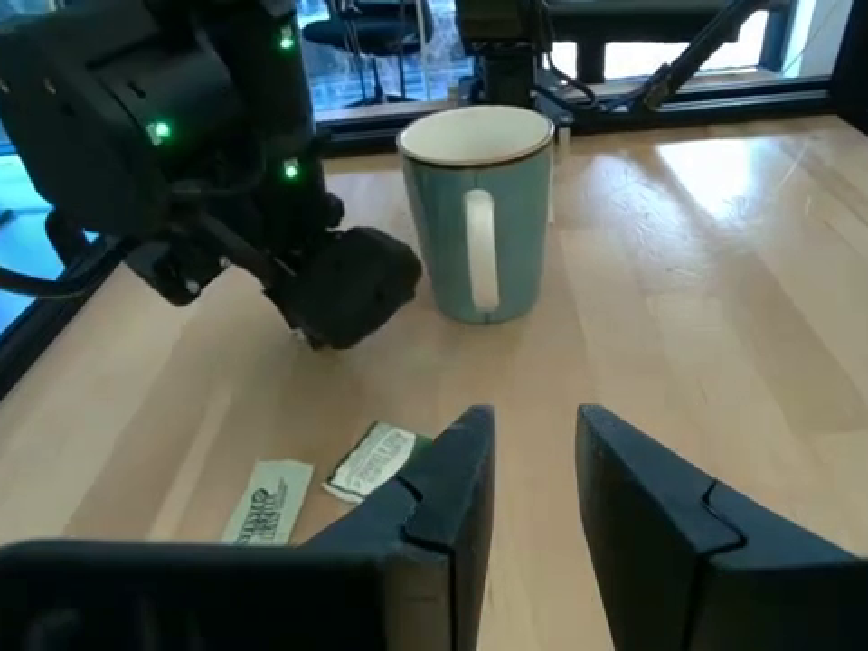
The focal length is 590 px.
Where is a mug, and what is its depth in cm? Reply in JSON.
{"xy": [471, 161], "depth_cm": 31.9}
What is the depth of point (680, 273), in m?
0.424
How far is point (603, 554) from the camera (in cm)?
9.0
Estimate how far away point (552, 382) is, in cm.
34.7
